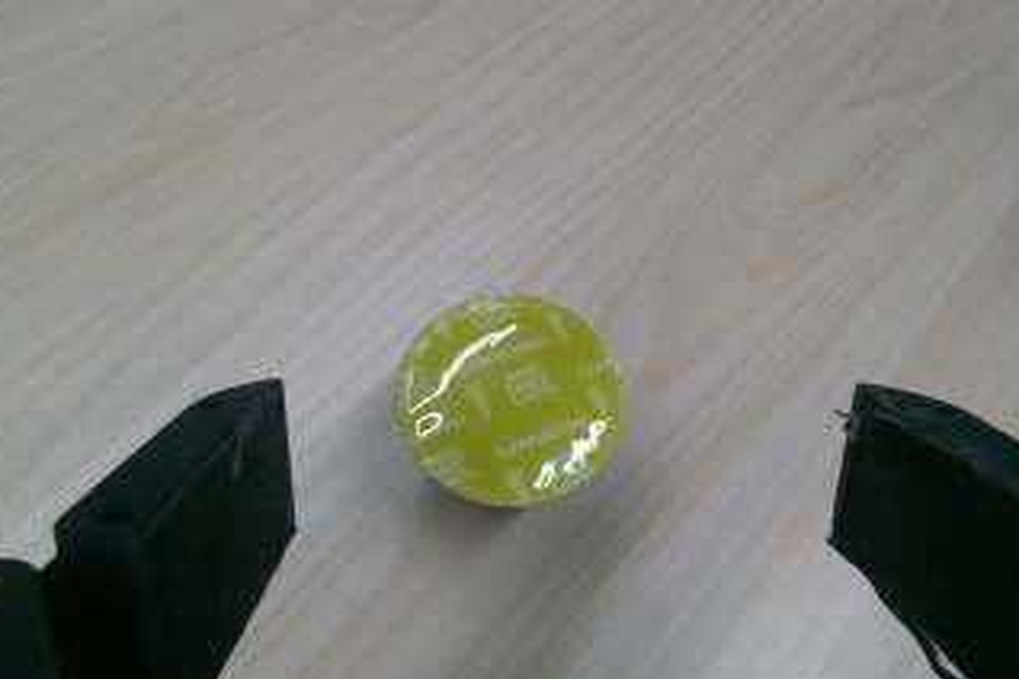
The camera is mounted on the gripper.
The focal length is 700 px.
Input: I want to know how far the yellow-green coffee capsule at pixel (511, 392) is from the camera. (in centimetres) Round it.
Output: 16 centimetres
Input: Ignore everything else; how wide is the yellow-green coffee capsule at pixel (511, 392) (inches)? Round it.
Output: 2 inches
